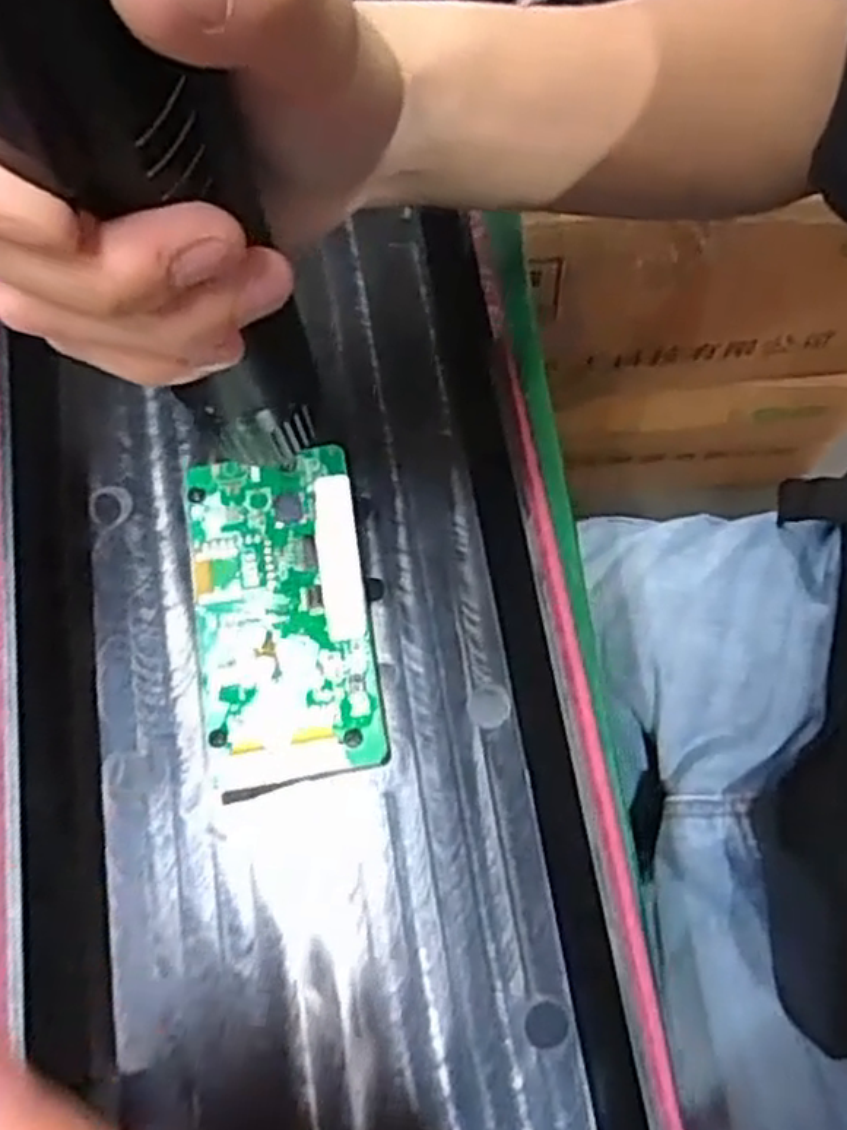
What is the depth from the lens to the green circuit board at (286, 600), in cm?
29.1
